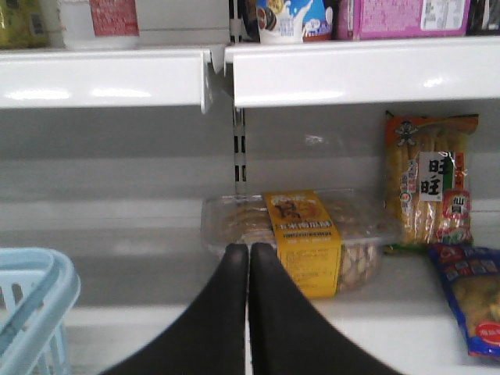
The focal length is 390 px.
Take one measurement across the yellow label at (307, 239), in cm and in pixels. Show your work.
Actual size ~ 15.0 cm
Opposite edges: (295, 191), (322, 297)
Size in the image = sqrt((322 - 295)**2 + (297 - 191)**2) = 109 px
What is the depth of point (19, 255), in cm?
31.5
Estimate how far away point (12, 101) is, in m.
0.242
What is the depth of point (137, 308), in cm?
47.6
